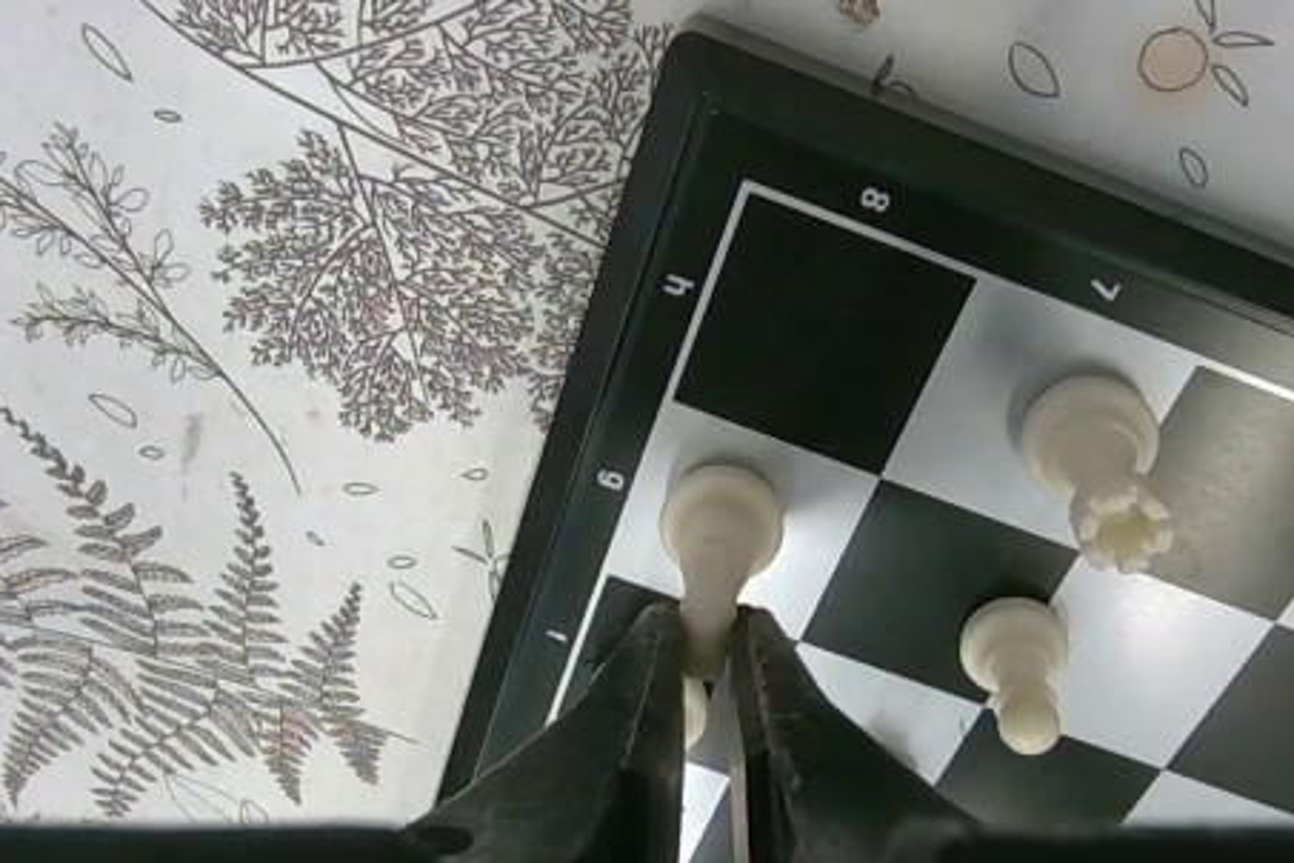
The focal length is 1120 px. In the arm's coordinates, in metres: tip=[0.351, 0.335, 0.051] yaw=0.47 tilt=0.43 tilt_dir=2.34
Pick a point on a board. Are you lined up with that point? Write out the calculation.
Board: at (846, 287)
Where the gripper would land: (700, 637)
Error right in the picture ~ 0.017 m
Error up in the picture ~ 0.043 m
Picture right, in the arm's axes = (cos(yaw), sin(yaw)) = (cos(0.47), sin(0.47)) = (0.892, 0.453)
Picture up, in the arm's axes = (-sin(yaw), cos(yaw)) = (-0.453, 0.892)
Move = error right * picture right + error up * picture up = 0.017 * (0.892, 0.453) + 0.043 * (-0.453, 0.892) = (-0.004, 0.046) m
Target = tip + move = (0.351, 0.335) + (-0.004, 0.046) = (0.347, 0.381) m
Distance to move = sqrt((-0.004)**2 + 0.046**2) = 0.046 m
Lined up (within 0.02 m)? 0.046 >= 0.02, so no
